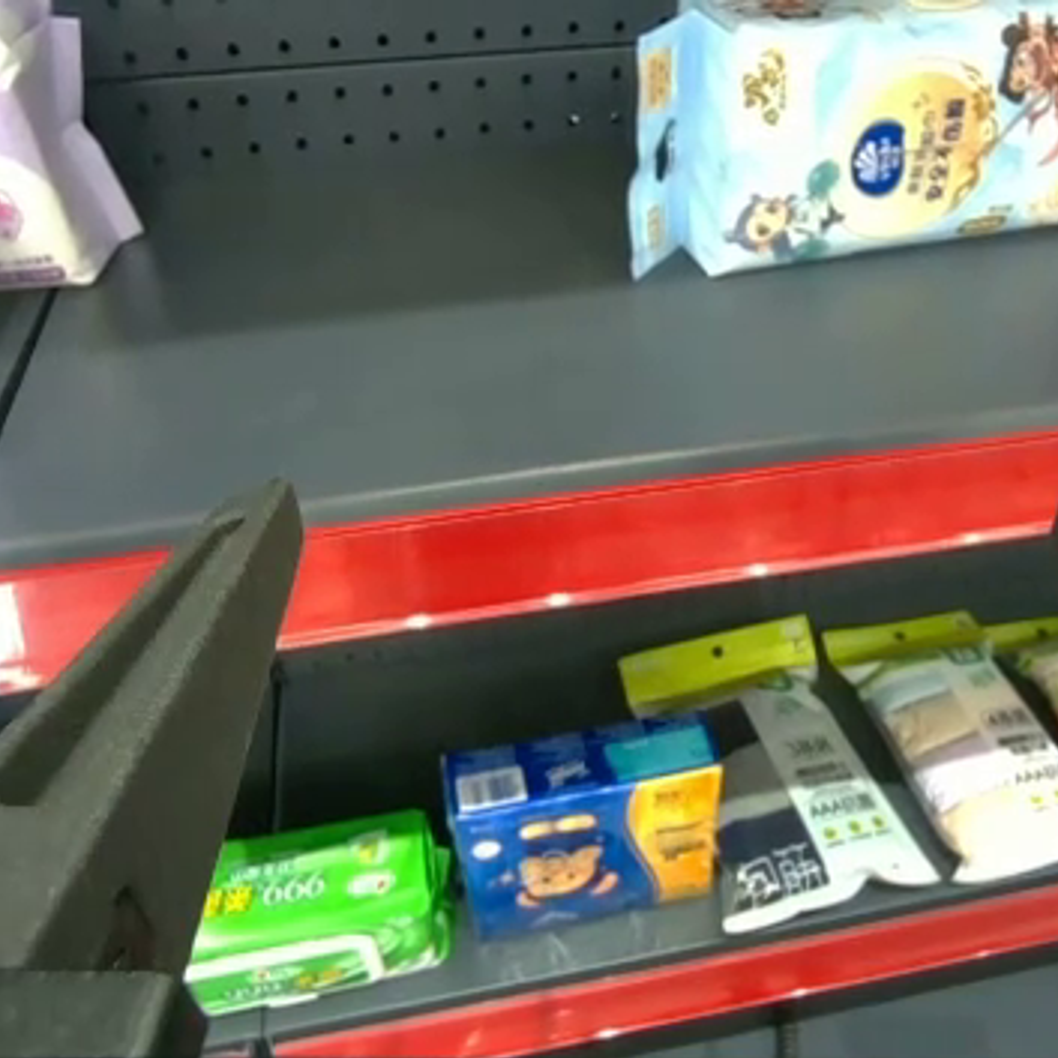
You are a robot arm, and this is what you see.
Query: Do you think the blue box at pixel (x=582, y=810) or the pale blue tissue pack at pixel (x=861, y=124) is closer to the camera?
A) the pale blue tissue pack
B) the blue box
Result: A
Query: In the real world, how wide is the blue box at pixel (x=582, y=810)?
A) 6.2 inches
B) 3.0 inches
Result: A
